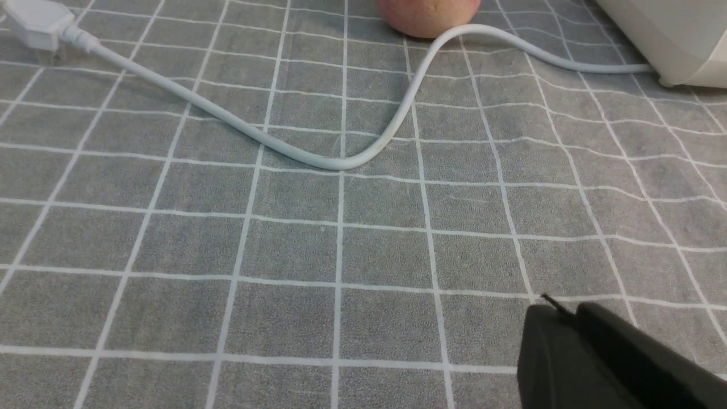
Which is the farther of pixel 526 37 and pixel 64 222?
pixel 526 37

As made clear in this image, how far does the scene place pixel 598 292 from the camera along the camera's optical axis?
259 millimetres

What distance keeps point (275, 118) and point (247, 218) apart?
82 mm

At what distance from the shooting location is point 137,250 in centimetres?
22.5

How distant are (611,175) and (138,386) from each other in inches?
11.55

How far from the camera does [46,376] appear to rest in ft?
0.59

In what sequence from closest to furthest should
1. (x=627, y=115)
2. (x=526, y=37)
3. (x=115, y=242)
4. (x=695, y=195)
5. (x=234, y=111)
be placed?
(x=115, y=242), (x=234, y=111), (x=695, y=195), (x=627, y=115), (x=526, y=37)

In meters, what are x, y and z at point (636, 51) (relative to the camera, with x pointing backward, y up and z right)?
(-0.460, 0.143, 0.240)

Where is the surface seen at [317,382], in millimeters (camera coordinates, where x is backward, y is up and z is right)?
(-199, -66, -19)

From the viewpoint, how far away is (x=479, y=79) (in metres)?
0.38

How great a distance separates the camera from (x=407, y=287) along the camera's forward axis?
0.24 meters

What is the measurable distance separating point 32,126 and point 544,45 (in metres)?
0.38

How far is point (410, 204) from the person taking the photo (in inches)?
10.87

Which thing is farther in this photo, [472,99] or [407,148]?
[472,99]

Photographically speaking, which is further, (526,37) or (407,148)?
(526,37)

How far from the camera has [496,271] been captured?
0.26m

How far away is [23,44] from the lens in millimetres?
309

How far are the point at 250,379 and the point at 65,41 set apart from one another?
9.25 inches

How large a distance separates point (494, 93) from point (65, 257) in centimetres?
28.9

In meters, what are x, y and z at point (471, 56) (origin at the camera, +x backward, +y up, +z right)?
(-0.404, 0.122, 0.082)

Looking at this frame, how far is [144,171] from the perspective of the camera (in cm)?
25.7

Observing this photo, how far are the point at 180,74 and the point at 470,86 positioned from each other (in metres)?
0.20

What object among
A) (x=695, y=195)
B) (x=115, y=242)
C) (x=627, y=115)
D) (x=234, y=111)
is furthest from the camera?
(x=627, y=115)
